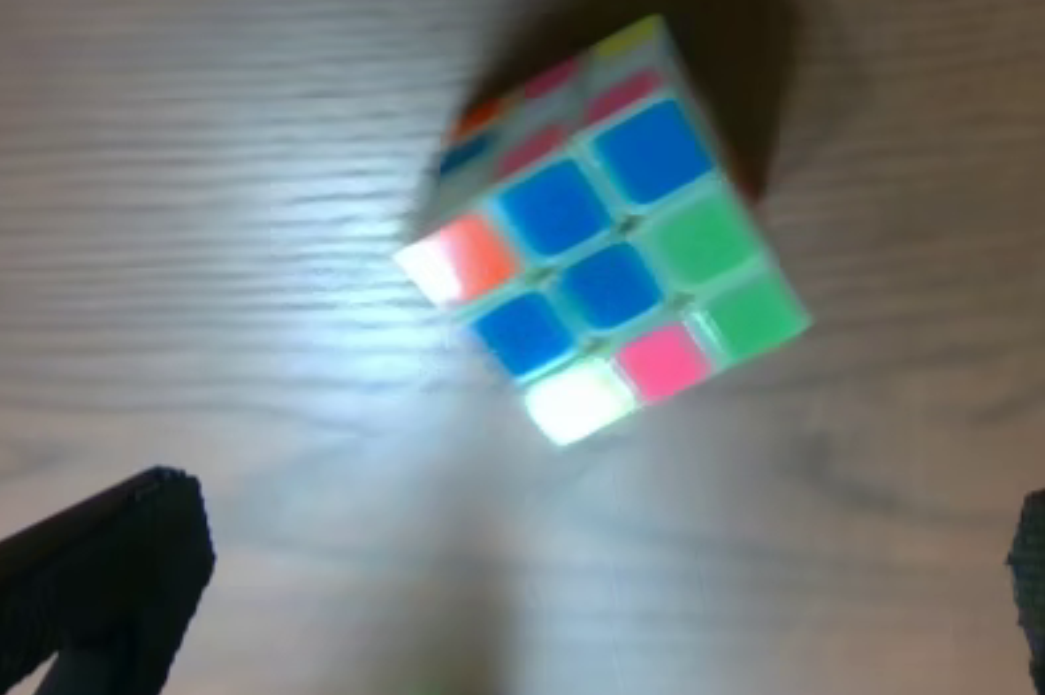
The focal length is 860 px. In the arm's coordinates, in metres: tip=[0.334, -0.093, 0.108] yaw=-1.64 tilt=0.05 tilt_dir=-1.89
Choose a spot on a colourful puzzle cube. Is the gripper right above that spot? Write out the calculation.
Colourful puzzle cube: at (590, 250)
Going straight down, the gripper lands at: (586, 270)
Offset right in the picture ≈ 0.001 m
Offset up in the picture ≈ 0.004 m
Picture right, in the arm's axes = (cos(yaw), sin(yaw)) = (cos(-1.64), sin(-1.64)) = (-0.069, -0.998)
Picture up, in the arm's axes = (-sin(yaw), cos(yaw)) = (0.998, -0.069)
Move = offset right × picture right + offset up × picture up = 0.001 × (-0.069, -0.998) + 0.004 × (0.998, -0.069) = (0.004, -0.001) m
Target = tip + move = (0.334, -0.093) + (0.004, -0.001) = (0.338, -0.094) m
Distance to move = √(0.004² + (-0.001)²) = 0.004 m
Lined up (within 0.02 m)? 0.004 < 0.02, so yes
